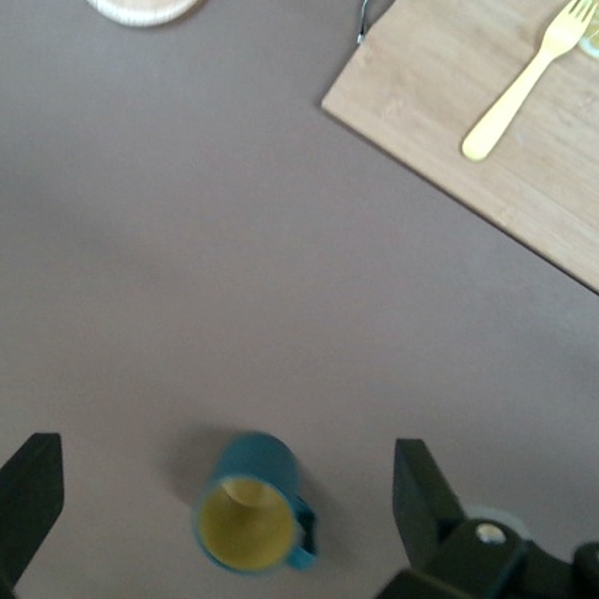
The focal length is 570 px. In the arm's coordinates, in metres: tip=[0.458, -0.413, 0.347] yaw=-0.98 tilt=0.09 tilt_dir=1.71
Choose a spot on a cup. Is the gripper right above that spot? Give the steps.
Cup: pixel (252, 519)
Going straight down, the gripper lands at: (284, 304)
Offset right in the image ≈ -0.033 m
Offset up in the image ≈ -0.200 m
Image right, in the arm's axes = (cos(yaw), sin(yaw)) = (cos(-0.98), sin(-0.98)) = (0.557, -0.830)
Image up, in the arm's axes = (-sin(yaw), cos(yaw)) = (0.830, 0.557)
Move = offset right * image right + offset up * image up = -0.033 * (0.557, -0.830) + (-0.200) * (0.830, 0.557) = (-0.184, -0.084) m
Target = tip + move = (0.458, -0.413) + (-0.184, -0.084) = (0.274, -0.497) m
Distance to move = sqrt((-0.184)^2 + (-0.084)^2) = 0.202 m
Lined up (within 0.02 m)? 0.202 >= 0.02, so no
